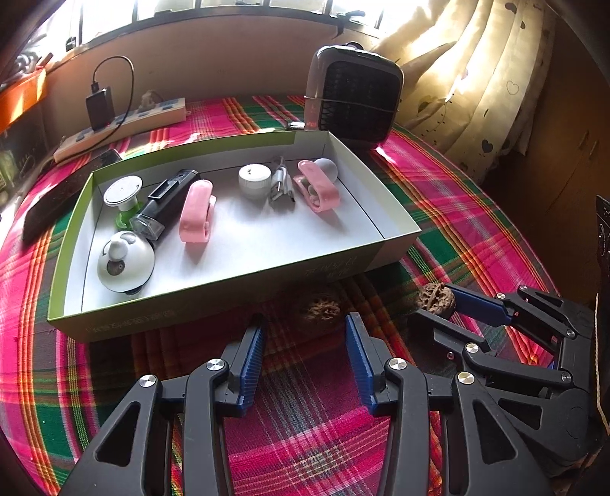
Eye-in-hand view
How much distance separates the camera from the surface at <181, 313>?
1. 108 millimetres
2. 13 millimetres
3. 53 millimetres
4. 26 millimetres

1

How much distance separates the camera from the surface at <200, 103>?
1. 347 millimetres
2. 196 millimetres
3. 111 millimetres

1

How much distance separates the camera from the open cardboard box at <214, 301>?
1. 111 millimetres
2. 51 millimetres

1

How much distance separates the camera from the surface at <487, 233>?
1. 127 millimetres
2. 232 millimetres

2

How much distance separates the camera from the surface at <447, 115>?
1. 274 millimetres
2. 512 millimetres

2

